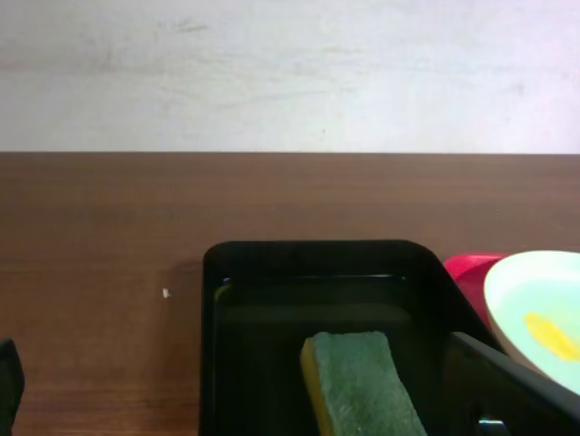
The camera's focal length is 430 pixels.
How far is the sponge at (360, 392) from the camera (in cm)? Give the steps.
Physical size: about 5.4 cm
Edges: (314, 405), (400, 381)
Size in pixels = sqrt((400 - 314)^2 + (405 - 381)^2) = 89 px
Depth = focal length * physical size / size in pixels = 430 * 5.4 / 89 = 26.1 cm
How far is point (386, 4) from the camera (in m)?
0.537
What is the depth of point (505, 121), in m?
0.616
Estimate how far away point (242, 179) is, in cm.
55.3
